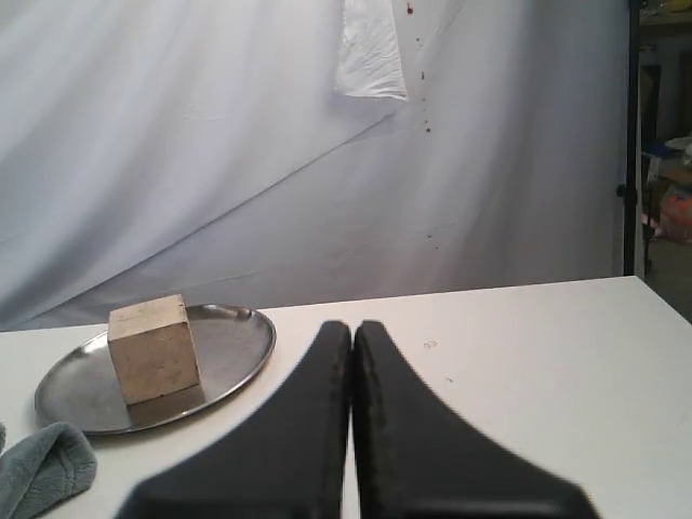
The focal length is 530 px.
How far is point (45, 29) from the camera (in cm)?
110.9
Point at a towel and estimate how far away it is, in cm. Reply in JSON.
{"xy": [49, 467], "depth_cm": 43.9}
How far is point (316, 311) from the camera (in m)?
0.726
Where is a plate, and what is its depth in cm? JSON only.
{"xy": [78, 394], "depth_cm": 59.1}
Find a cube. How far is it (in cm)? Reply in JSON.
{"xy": [149, 337], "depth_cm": 55.6}
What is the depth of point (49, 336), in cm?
75.9
